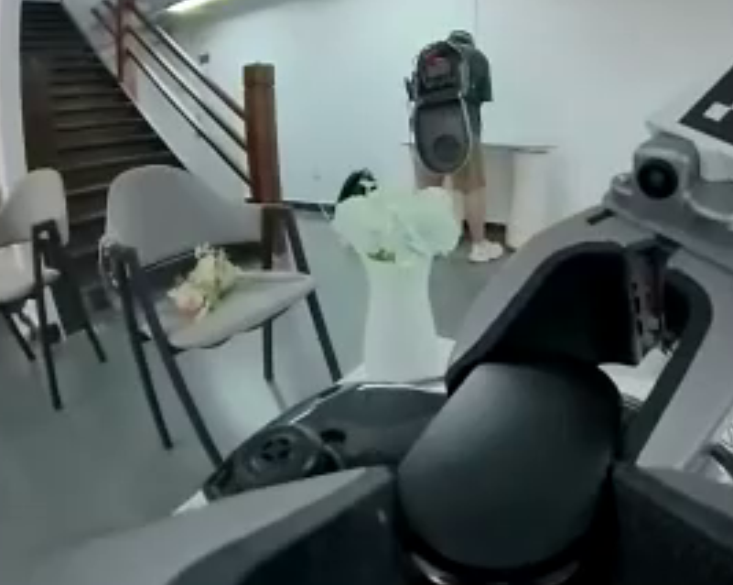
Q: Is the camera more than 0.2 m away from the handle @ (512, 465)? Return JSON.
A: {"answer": false}
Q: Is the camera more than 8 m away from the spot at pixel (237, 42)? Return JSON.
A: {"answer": false}
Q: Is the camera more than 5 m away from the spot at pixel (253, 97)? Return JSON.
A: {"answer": false}
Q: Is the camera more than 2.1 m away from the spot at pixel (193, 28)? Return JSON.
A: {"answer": true}
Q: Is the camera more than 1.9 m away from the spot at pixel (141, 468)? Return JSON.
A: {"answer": false}
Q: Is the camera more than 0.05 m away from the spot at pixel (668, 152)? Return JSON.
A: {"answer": true}
